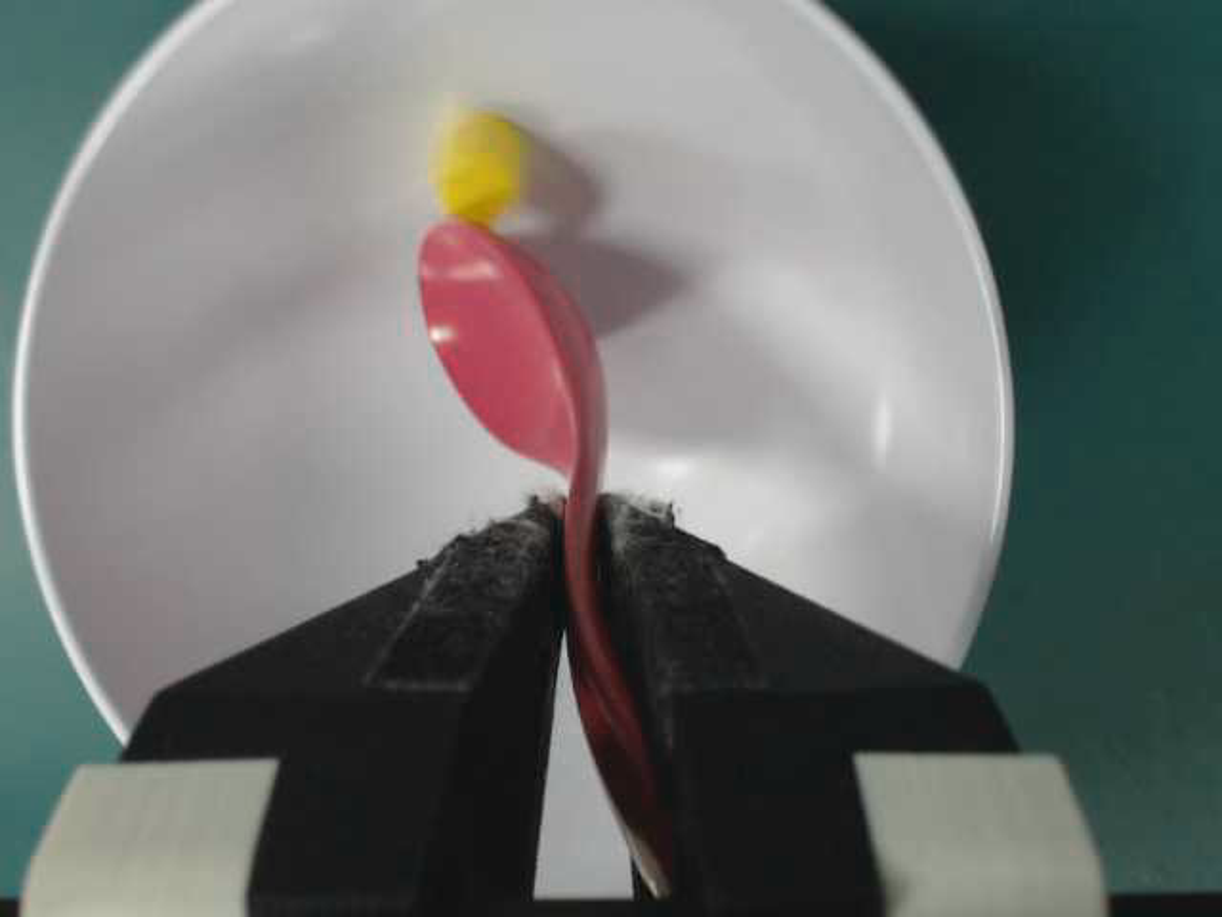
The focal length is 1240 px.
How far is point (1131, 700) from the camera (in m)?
0.229
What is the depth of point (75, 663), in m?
0.199
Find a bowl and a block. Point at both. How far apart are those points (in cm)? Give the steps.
Bowl: at (802, 287), depth: about 21.1 cm
Block: at (480, 167), depth: about 22.0 cm
Difference across the image: about 6.0 cm
Depth difference = 22.0 - 21.1 = 0.9 cm
Distance = sqrt(difference across the image^2 + depth difference^2) = sqrt(6.0^2 + 0.9^2) = 6.1 cm
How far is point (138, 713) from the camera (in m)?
0.201
